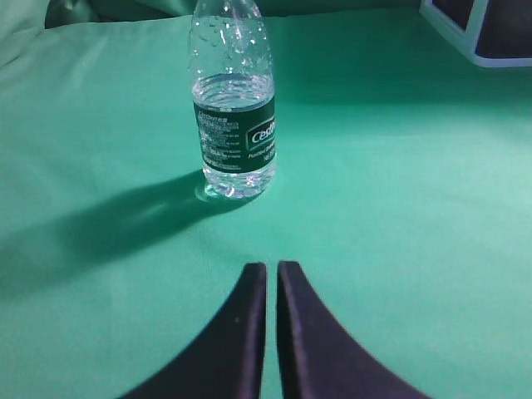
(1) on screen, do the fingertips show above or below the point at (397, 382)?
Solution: In the picture, the fingertips are above the point at (397, 382).
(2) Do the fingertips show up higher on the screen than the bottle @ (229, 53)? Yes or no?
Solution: No.
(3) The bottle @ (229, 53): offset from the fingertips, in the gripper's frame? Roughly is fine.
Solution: Go 3 centimetres to the left, 6 centimetres up and 17 centimetres forward.
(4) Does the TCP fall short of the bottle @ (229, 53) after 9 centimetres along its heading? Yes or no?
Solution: Yes.
